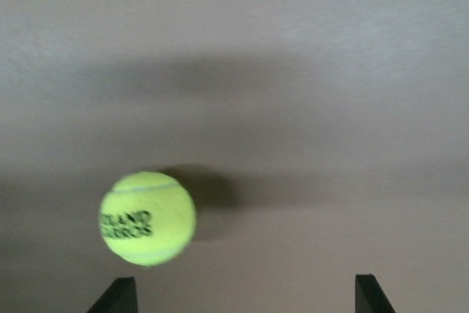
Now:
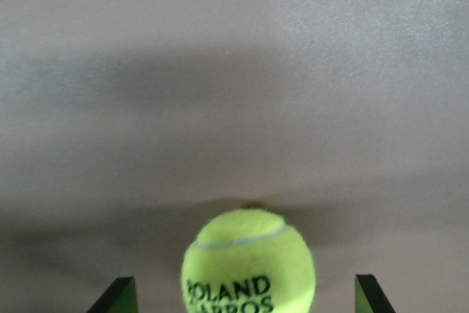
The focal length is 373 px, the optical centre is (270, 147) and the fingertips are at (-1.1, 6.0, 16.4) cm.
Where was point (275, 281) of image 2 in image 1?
[154, 216]
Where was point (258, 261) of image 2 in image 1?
[144, 202]
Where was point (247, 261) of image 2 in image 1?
[136, 201]
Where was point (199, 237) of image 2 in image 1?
[113, 187]
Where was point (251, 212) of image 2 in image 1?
[153, 173]
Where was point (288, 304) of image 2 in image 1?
[163, 232]
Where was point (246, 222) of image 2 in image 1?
[145, 178]
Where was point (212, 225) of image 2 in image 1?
[124, 179]
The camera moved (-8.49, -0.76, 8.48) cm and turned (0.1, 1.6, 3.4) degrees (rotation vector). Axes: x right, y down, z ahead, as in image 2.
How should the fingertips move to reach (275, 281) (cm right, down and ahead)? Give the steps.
In image 1: (154, 216)
Lens distortion: small
Without the rotation = (154, 216) rotated by (-0.1, -1.6, -3.4) degrees = (147, 224)
Disparity in x = 147 - 275 = -128 px
Pixels from centre = 147 - 270 = -123 px
Depth = (focal length * move right - pixels from centre * move ahead) / disparity = (373 * (-8.49) - (-123) * 8.48) / (-128) = (-3166.77 - (-1043.04)) / (-128) = -2123.73 / (-128) = 16.6 cm
Right of the camera = (x - centre x) * depth / focal length = (275 - 270) * 16.6 / 373 = 0.2 cm
Down from the camera = (y - centre y) * depth / focal length = (281 - 147) * 16.6 / 373 = 6.0 cm
Offset = (right, down, depth) - fingertips = (0.2, 6.0, 16.6) - (-1.1, 6.0, 16.4) = (1.3, 0.0, 0.2) cm
Between the fingers? yes
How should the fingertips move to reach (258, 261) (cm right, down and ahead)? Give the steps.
In image 1: (144, 202)
Lens distortion: small
Without the rotation = (144, 202) rotated by (-0.1, -1.6, -3.4) degrees = (136, 211)
Disparity in x = 136 - 258 = -122 px
Pixels from centre = 136 - 270 = -134 px
Depth = (focal length * move right - pixels from centre * move ahead) / disparity = (373 * (-8.49) - (-134) * 8.48) / (-122) = (-3166.77 - (-1136.32)) / (-122) = -2030.45 / (-122) = 16.6 cm
Right of the camera = (x - centre x) * depth / focal length = (258 - 270) * 16.6 / 373 = -0.5 cm
Down from the camera = (y - centre y) * depth / focal length = (261 - 147) * 16.6 / 373 = 5.1 cm
Offset = (right, down, depth) - fingertips = (-0.5, 5.1, 16.6) - (-1.1, 6.0, 16.4) = (0.6, -0.9, 0.2) cm
Between the fingers? yes
